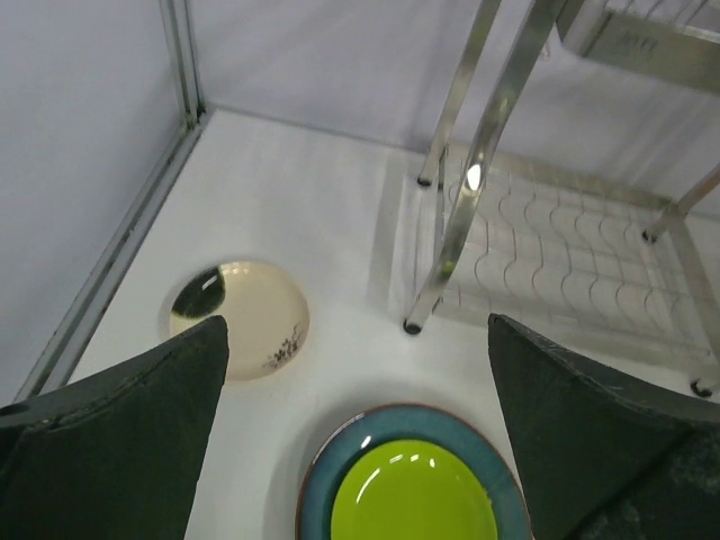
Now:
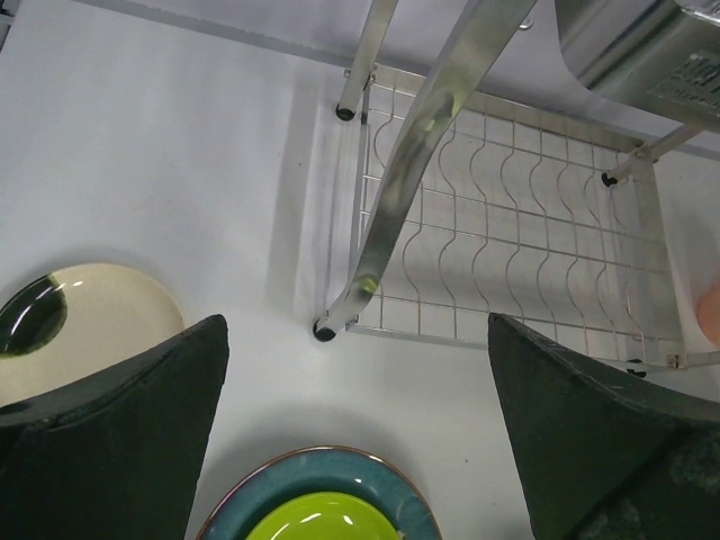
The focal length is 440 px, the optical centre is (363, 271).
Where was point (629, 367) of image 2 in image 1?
[691, 383]
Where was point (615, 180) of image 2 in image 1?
[656, 238]
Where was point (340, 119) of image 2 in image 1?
[421, 185]
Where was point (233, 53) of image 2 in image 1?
[342, 143]
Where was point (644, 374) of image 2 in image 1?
[708, 390]
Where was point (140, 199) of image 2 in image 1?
[277, 228]
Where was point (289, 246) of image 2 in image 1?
[384, 266]
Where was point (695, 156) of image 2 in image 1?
out of view
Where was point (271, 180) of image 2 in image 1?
[370, 221]
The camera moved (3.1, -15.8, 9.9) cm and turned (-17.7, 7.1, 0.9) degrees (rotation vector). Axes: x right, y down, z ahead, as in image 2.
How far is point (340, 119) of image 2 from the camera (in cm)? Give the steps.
Match in image 1: (421, 185)
Lens distortion: small
With the camera's turn undone = (421, 185) rotated by (17.7, -7.1, -0.9) degrees = (367, 30)
Parallax in y = 30 - 119 = -89 px
Pixels from centre = 30 - 271 = -241 px
Depth = (focal length * move down - pixels from centre * move ahead) / parallax = (440 * (-15.8) - (-241) * 9.9) / (-89) = (-6952 - (-2385.9)) / (-89) = -4566.1 / (-89) = 51.3 cm
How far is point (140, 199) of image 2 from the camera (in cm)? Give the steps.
Match in image 1: (277, 228)
Lens distortion: small
With the camera's turn undone = (277, 228) rotated by (17.7, -7.1, -0.9) degrees = (206, 79)
Parallax in y = 79 - 199 = -120 px
Pixels from centre = 79 - 271 = -192 px
Depth = (focal length * move down - pixels from centre * move ahead) / parallax = (440 * (-15.8) - (-192) * 9.9) / (-120) = (-6952 - (-1900.8)) / (-120) = -5051.2 / (-120) = 42.1 cm
